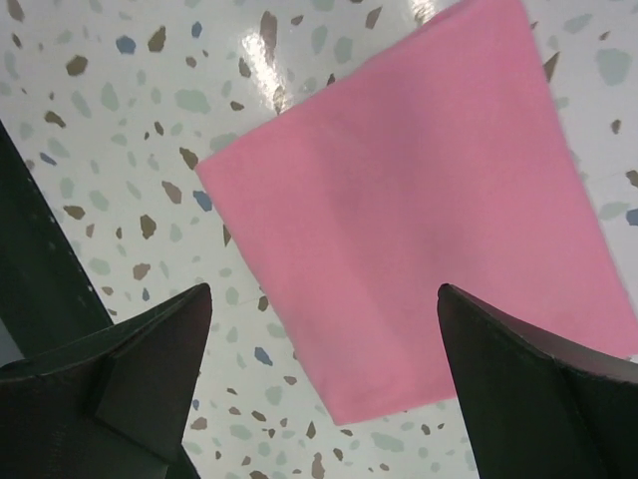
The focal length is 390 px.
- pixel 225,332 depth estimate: 32.6 centimeters
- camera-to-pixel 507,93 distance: 23.4 centimeters
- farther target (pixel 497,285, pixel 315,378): Pixel 315,378
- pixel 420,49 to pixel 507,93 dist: 5.9 centimeters
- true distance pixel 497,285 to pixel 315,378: 15.9 centimeters
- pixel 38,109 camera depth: 30.6 centimeters
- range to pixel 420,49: 23.8 centimeters
